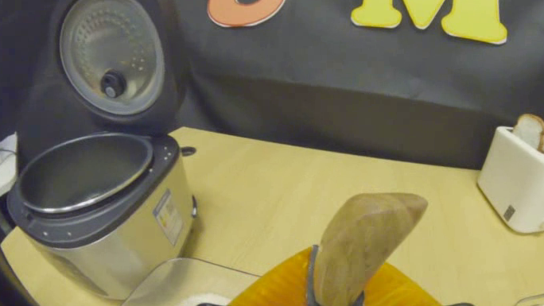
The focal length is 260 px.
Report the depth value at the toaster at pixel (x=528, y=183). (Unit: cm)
27.4 cm
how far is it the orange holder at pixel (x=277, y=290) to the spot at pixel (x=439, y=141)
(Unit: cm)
61.1 cm
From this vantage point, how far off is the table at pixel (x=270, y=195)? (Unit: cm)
49.7 cm
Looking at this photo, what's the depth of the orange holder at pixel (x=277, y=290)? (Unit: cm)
9.6 cm
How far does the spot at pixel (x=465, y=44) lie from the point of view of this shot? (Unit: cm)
41.4 cm
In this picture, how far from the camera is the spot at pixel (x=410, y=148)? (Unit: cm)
59.3 cm
